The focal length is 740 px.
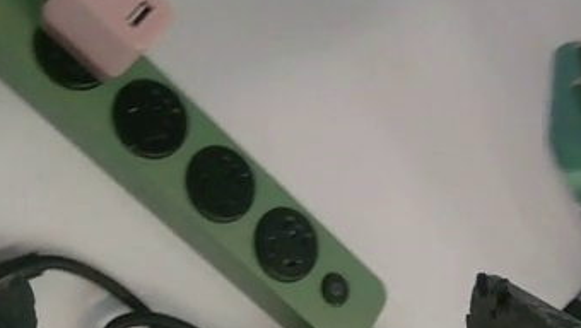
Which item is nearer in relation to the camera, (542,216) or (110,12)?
(110,12)

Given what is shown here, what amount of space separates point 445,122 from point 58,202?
256 mm

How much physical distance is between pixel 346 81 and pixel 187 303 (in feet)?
0.545

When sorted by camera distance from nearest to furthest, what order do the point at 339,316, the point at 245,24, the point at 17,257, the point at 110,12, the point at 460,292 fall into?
the point at 110,12 → the point at 17,257 → the point at 339,316 → the point at 245,24 → the point at 460,292

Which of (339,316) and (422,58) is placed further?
(422,58)

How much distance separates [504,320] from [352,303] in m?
0.252

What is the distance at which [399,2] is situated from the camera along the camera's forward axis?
0.476m

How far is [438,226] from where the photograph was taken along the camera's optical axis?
0.457m

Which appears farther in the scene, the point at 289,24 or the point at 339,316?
the point at 289,24

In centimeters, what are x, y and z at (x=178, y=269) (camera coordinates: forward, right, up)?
(35.6, -5.5, -5.2)

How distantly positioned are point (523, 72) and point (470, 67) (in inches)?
2.07

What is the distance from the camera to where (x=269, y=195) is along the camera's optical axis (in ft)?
1.180

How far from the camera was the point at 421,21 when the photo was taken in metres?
0.484

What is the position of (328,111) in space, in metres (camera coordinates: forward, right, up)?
(0.427, 0.022, 0.030)

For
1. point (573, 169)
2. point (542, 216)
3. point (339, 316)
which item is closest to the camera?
point (573, 169)

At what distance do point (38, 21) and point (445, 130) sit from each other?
266mm

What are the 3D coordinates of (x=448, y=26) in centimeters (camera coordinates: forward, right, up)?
(49.6, 10.4, 9.1)

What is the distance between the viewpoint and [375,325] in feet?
1.363

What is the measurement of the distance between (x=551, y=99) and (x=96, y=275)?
0.670 ft

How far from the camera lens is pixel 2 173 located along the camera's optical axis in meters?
0.320

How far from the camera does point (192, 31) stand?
1.274ft

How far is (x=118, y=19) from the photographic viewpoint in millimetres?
283

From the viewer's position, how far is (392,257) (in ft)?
1.415
